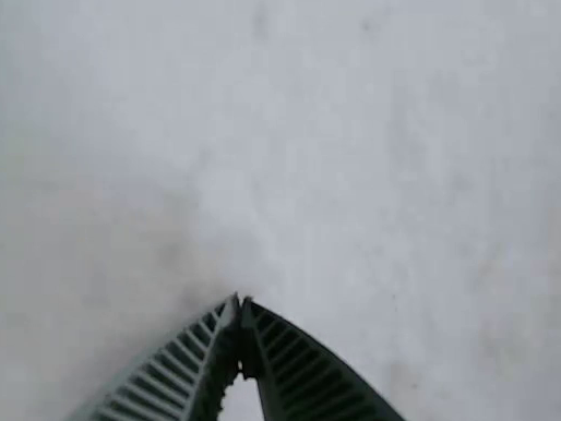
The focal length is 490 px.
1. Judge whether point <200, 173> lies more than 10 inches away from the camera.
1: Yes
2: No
2
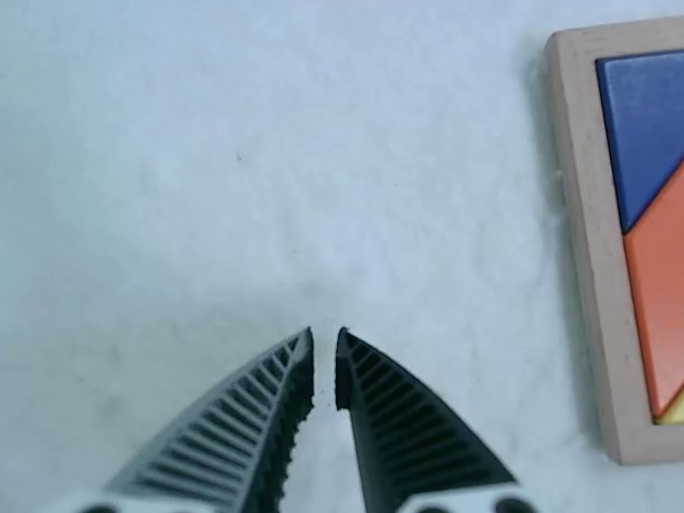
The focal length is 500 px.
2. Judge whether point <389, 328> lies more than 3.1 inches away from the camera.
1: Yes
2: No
1
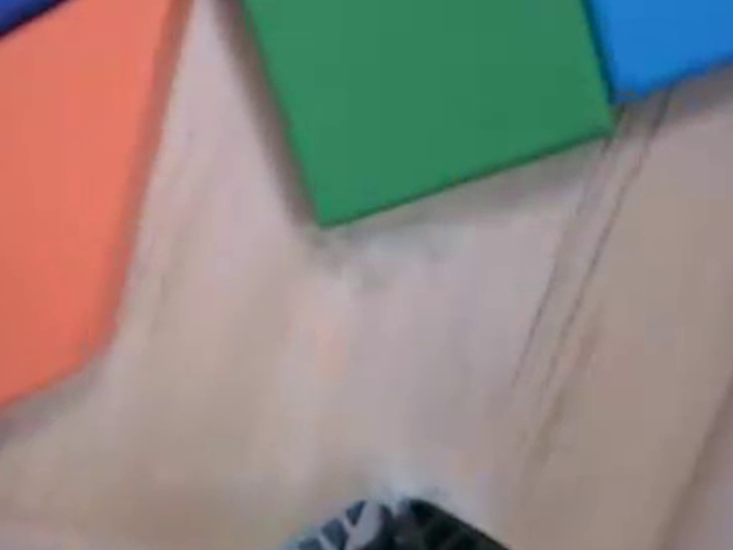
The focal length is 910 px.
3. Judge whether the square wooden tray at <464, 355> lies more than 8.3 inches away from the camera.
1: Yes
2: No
2
